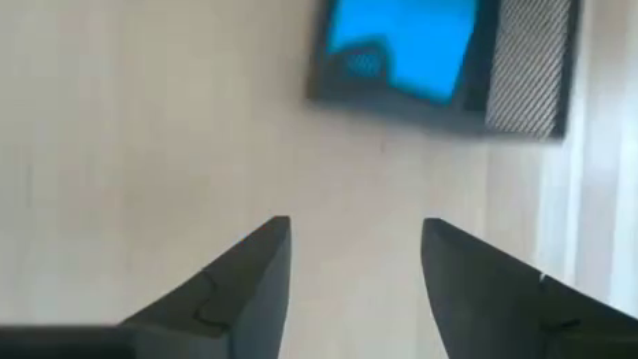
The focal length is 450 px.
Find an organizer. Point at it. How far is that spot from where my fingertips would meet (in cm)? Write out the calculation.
Where the fingertips would meet: at (362, 243), depth ≈ 10.9 cm
Organizer: at (526, 54), depth ≈ 21.0 cm
Ahead = object depth − fingertip depth = 21.0 − 10.9 = 10.1 cm
Right of the fingertips ≈ 8.8 cm
Down from the fingertips ≈ -7.2 cm
Distance = √(ahead² + right² + down²) = √(10.1² + 8.8² + (-7.2)²) = 15.2 cm
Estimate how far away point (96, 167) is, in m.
0.150
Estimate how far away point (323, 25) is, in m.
0.191
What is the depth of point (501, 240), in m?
0.259
